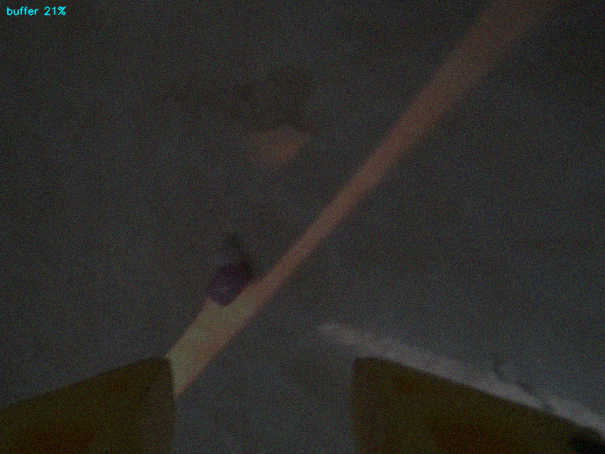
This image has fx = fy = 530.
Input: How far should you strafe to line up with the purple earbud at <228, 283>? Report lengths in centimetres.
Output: 1.4 cm left
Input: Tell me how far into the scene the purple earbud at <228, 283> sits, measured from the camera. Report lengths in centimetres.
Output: Around 22.9 cm
